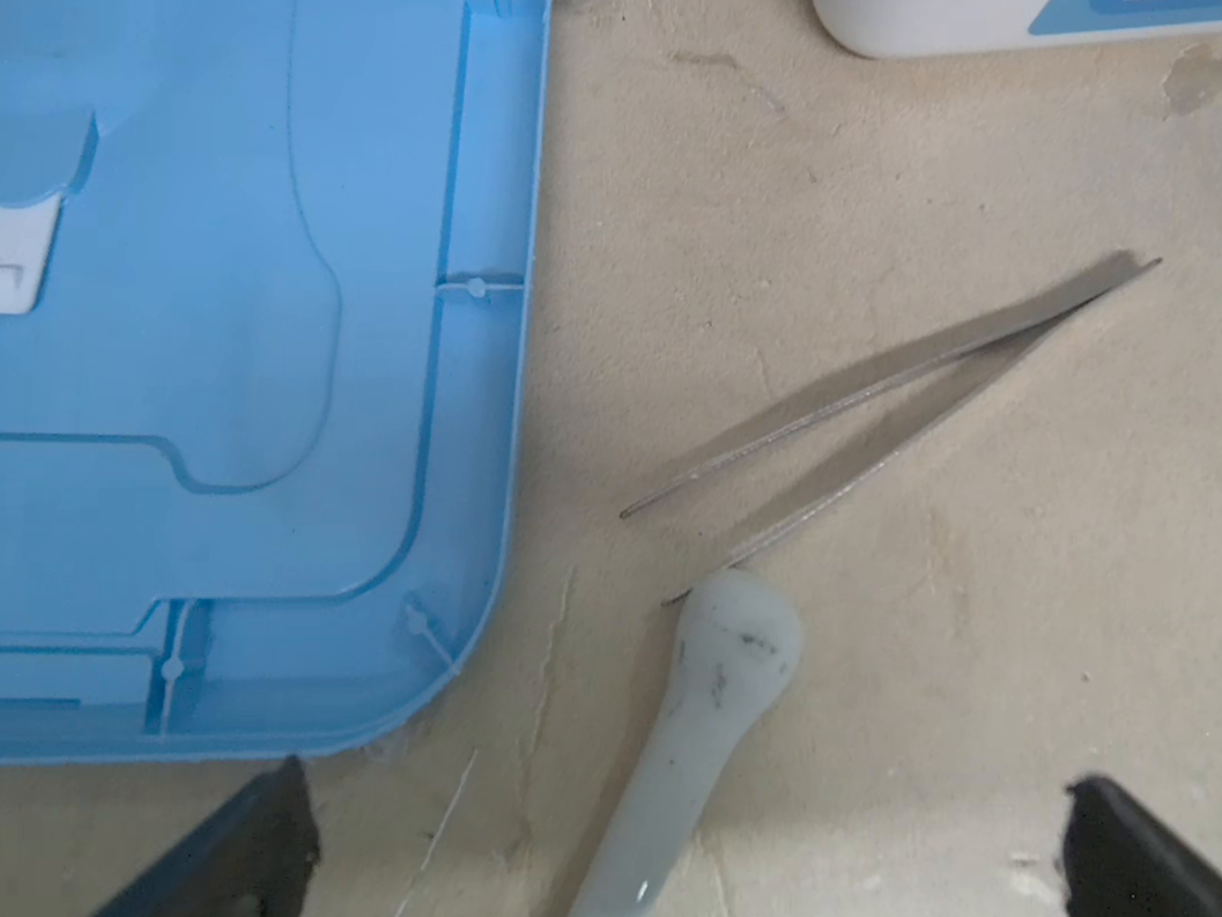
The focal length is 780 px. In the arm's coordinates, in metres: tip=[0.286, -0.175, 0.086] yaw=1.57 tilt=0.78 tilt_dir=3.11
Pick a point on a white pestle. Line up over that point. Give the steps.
White pestle: at (703, 672)
Spot straight below the gripper: (666, 765)
Error right in the picture ≈ 0.007 m
Error up in the picture ≈ 0.016 m
Picture right, in the arm's axes = (cos(yaw), sin(yaw)) = (cos(1.57), sin(1.57)) = (0.001, 1.000)
Picture up, in the arm's axes = (-sin(yaw), cos(yaw)) = (-1.000, 0.001)
Move = error right × picture right + error up × picture up = 0.007 × (0.001, 1.000) + 0.016 × (-1.000, 0.001) = (-0.016, 0.007) m
Goal = tip + move = (0.286, -0.175) + (-0.016, 0.007) = (0.270, -0.168) m
Length of the move = √((-0.016)² + 0.007²) = 0.017 m
Lined up already (within 0.02 m)? 0.017 < 0.02, so yes
